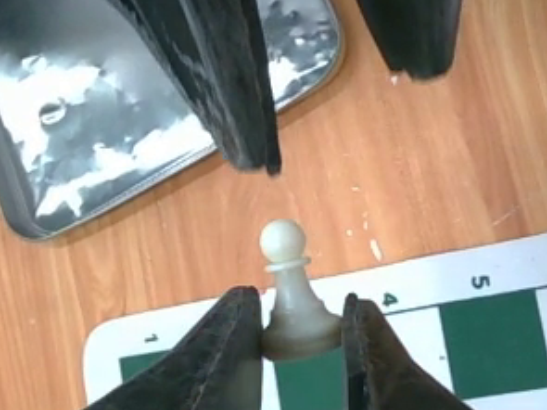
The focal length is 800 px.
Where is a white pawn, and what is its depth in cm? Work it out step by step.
Location: (305, 325)
Edge pixels: (299, 226), (301, 356)
Size in the image = √((301 - 299)² + (356 - 226)²) = 130 px
Physical size ≈ 2.4 cm
Depth = focal length × physical size / size in the image = 800 × 2.4 / 130 = 14.8 cm
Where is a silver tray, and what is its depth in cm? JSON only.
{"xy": [88, 125], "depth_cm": 37.7}
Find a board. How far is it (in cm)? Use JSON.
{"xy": [546, 321], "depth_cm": 29.6}
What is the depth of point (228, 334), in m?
0.115
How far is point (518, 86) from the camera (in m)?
0.311
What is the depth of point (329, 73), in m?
0.332
